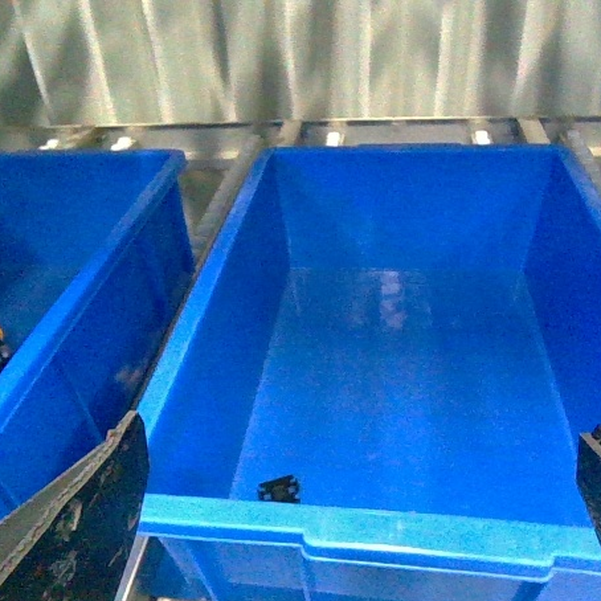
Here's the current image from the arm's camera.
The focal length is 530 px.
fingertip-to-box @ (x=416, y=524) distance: 186 millimetres.
